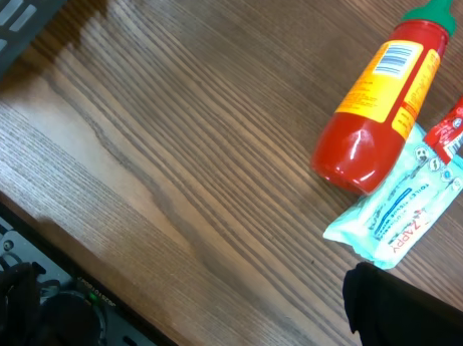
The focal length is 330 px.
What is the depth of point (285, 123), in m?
0.305
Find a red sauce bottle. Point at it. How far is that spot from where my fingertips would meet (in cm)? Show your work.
Where the fingertips would meet: at (192, 281), depth ≈ 9.5 cm
Red sauce bottle: at (367, 130), depth ≈ 24.7 cm
Ahead = object depth - fingertip depth = 24.7 - 9.5 = 15.2 cm
Right of the fingertips ≈ 13.1 cm
Down from the fingertips ≈ -6.1 cm
Straight-line distance = √(ahead² + right² + down²) = √(15.2² + 13.1² + (-6.1)²) = 21.0 cm
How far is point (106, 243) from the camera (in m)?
0.328
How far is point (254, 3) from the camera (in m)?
0.296
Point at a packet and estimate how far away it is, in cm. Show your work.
Pixel: (384, 224)
Opposite edges: (358, 253), (439, 158)
Size in the image = √((439 - 358)² + (253 - 158)²) = 125 px
Real size ≈ 10.4 cm
Depth = focal length × real size / size in the image = 330 × 10.4 / 125 = 27.5 cm
